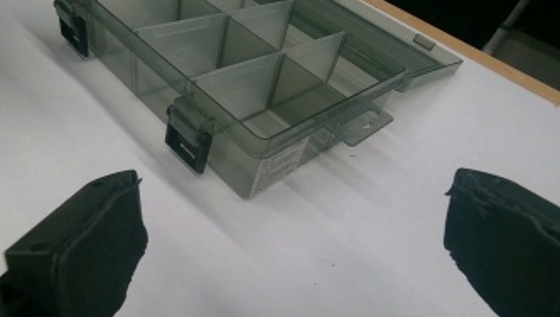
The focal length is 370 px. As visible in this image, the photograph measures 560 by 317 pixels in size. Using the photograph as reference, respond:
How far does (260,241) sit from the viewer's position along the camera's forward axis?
6.49 inches

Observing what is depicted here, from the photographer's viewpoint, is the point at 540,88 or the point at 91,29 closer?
the point at 91,29

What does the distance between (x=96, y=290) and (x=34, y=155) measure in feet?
0.429

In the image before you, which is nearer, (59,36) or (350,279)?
(350,279)

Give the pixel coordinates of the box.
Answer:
(243, 53)

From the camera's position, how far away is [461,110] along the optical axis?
29.8 centimetres

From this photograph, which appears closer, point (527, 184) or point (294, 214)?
point (294, 214)

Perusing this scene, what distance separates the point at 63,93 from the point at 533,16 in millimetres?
1677

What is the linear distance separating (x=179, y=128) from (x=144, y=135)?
3.4 cm

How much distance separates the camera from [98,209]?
6.9cm

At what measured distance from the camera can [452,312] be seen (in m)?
0.165

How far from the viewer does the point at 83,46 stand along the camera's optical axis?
217mm

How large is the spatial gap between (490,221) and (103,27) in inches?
8.11

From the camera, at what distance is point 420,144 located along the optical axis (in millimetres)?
252

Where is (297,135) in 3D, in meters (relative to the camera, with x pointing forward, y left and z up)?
(0.166, -0.008, 0.010)

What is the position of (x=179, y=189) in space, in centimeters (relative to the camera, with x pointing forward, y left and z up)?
(17.4, 4.8, -1.5)

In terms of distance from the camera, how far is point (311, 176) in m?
0.203

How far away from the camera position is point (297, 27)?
27.4cm
